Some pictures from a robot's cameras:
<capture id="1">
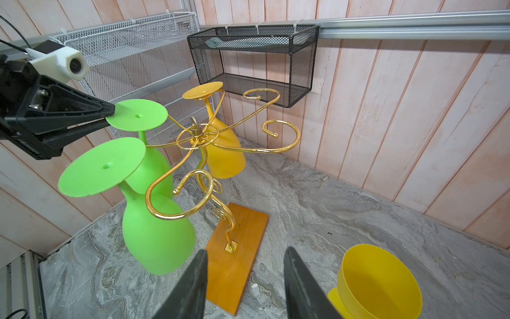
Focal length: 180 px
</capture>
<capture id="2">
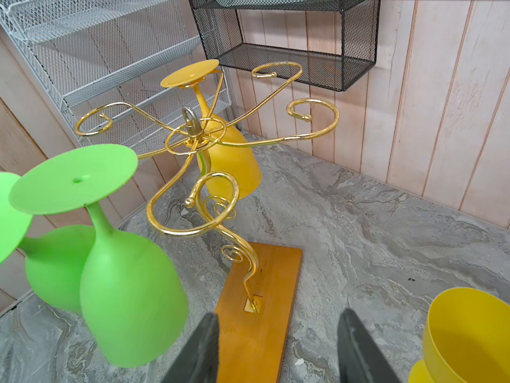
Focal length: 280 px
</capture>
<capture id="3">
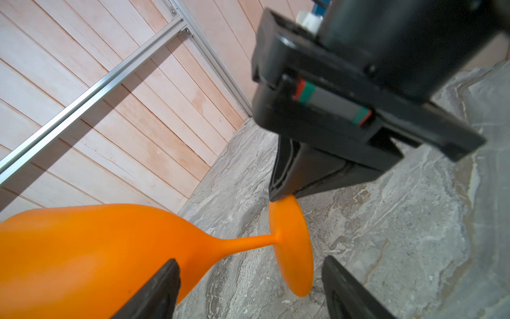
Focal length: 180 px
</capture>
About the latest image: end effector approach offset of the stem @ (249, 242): 0.9 in
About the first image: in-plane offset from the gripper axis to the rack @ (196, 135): left 2.5 in, up 0.3 in
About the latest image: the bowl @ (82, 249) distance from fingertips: 3.2 in
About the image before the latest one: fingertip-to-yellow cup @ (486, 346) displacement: right 8.3 in, down 7.4 in, forward 4.6 in
